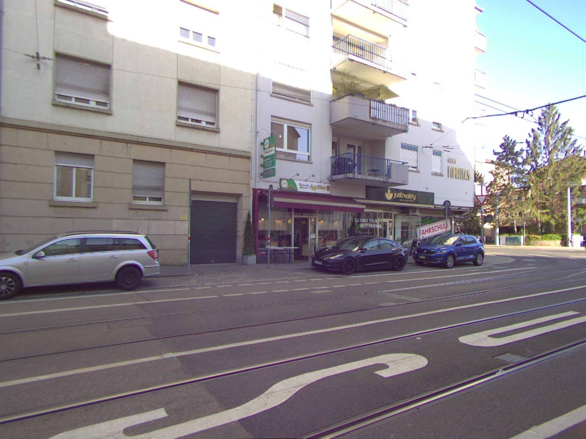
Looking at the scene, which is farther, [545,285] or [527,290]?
[545,285]

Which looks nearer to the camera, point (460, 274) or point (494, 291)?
point (494, 291)

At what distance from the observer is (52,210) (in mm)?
11828

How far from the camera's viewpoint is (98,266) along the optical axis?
30.0 feet

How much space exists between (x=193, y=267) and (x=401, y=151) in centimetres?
1441

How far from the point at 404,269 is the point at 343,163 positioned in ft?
18.8

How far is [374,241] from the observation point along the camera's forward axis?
15.4 m

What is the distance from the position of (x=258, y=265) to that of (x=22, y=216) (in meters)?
8.15

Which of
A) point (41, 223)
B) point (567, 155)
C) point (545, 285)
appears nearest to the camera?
point (545, 285)

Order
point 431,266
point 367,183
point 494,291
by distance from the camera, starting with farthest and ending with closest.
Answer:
point 367,183
point 431,266
point 494,291

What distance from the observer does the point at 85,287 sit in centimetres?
915

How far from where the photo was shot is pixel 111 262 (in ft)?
30.6

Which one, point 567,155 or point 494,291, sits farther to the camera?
point 567,155

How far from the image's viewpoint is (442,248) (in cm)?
1710

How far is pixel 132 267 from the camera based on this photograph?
9711mm

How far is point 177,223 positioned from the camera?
557 inches

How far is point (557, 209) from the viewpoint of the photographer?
2124 inches

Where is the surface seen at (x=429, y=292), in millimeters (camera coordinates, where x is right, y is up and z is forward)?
(3247, -1675, 8701)

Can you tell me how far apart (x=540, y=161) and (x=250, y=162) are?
53.1 m

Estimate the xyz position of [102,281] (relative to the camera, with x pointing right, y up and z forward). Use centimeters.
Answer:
(-543, -169, 1007)

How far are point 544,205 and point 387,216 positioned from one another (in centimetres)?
4724

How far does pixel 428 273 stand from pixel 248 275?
6.56m

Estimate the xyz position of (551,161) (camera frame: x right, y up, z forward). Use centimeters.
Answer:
(3577, 780, 5127)
